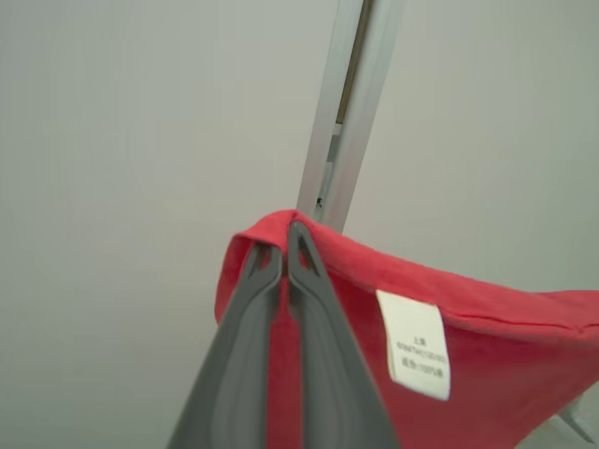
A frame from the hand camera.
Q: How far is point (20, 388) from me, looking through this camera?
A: roughly 38.7 cm
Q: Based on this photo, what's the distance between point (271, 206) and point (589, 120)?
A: roughly 58.7 cm
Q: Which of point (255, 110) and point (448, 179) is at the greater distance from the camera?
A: point (448, 179)
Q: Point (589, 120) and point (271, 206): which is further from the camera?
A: point (589, 120)
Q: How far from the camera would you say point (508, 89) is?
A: roughly 46.6 cm
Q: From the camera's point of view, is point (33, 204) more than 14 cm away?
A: yes
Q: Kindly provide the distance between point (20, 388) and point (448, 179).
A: roughly 70.3 cm
